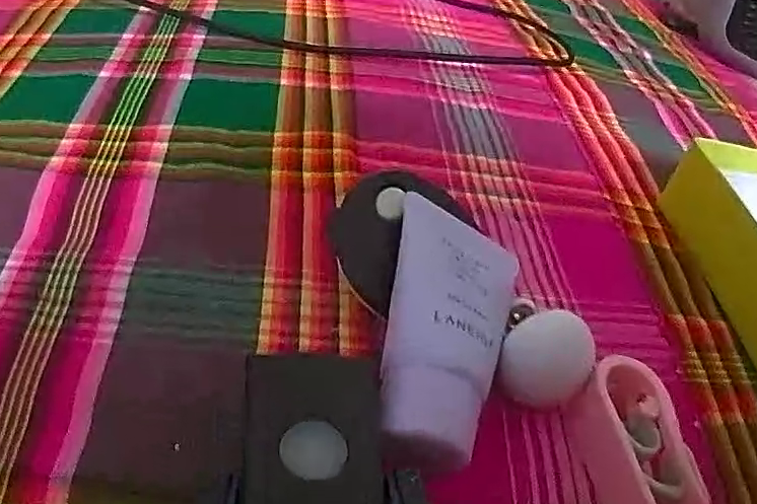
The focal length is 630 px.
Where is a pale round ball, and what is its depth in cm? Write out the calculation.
Pixel: (550, 353)
Endpoints: (546, 309), (546, 409)
Size in pixels = 409 − 309 = 100 px
True size ≈ 2.4 cm
Distance = focal length × true size ÷ size in pixels = 630 × 2.4 ÷ 100 = 15.1 cm
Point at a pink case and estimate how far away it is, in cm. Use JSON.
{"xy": [655, 461], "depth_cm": 13.1}
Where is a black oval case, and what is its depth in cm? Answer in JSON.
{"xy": [369, 237], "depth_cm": 15.5}
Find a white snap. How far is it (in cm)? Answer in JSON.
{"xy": [314, 448], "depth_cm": 11.4}
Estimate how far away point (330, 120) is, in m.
0.223
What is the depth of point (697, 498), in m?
0.121
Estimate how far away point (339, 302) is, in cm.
16.7
